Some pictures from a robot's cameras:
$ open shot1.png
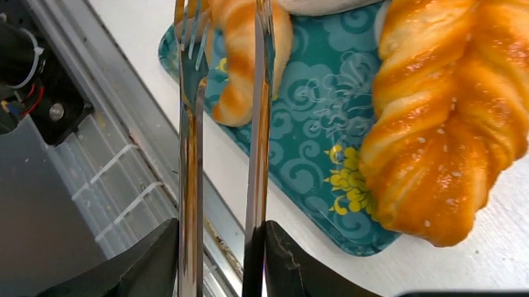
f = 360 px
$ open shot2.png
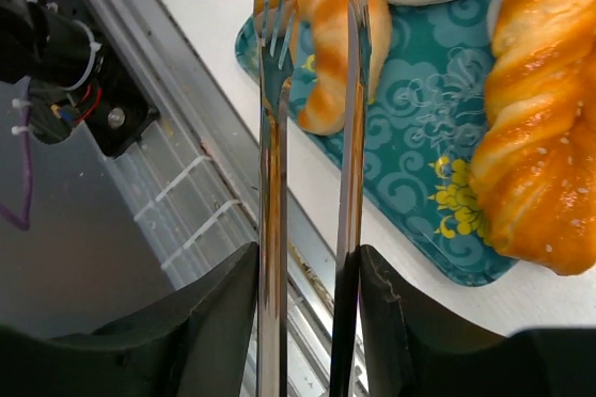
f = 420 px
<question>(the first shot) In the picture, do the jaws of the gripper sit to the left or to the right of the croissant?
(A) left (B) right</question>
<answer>(A)</answer>
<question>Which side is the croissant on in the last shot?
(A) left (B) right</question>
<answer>(B)</answer>
